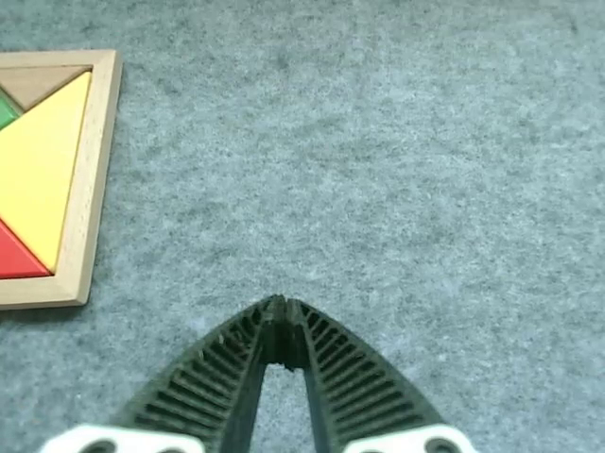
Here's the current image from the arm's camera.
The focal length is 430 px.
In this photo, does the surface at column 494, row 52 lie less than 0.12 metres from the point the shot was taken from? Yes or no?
No.

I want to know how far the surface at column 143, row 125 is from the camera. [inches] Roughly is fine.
8

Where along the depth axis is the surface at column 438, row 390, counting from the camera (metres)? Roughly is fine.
0.15

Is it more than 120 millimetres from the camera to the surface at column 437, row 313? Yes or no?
Yes.

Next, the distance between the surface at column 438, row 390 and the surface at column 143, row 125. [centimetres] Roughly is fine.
17

